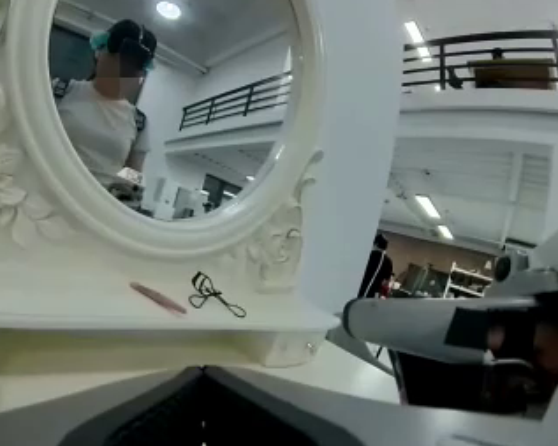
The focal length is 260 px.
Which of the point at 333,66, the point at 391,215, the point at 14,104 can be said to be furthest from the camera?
the point at 391,215

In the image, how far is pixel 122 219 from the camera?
0.292m

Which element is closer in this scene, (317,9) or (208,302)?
(208,302)

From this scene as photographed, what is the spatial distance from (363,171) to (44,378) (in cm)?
86.7

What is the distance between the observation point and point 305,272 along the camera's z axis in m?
0.643

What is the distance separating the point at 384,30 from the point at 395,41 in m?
0.126

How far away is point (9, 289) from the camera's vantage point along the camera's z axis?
0.530 ft

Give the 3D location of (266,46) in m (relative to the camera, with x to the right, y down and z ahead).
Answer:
(-0.078, -3.015, 4.200)

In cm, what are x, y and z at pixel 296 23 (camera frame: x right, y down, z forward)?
(5.7, -42.1, 51.1)

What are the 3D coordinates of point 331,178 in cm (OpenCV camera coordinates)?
(13.0, -10.7, 66.6)

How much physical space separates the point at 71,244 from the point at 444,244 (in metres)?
6.142

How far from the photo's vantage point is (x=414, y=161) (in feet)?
12.042

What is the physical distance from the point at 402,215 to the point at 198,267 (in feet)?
16.871

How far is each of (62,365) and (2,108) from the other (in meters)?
0.298

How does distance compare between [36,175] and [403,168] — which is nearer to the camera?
[36,175]

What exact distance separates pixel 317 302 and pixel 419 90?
3411 mm

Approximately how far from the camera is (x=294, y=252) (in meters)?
0.565

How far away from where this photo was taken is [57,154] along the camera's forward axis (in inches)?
8.72

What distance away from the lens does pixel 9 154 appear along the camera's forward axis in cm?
18.9

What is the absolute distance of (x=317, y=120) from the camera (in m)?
0.556

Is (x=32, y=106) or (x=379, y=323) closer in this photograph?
(x=379, y=323)

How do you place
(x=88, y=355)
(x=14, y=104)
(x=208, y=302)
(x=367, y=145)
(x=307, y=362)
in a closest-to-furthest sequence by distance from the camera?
(x=14, y=104)
(x=88, y=355)
(x=208, y=302)
(x=307, y=362)
(x=367, y=145)

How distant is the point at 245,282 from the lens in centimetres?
48.4
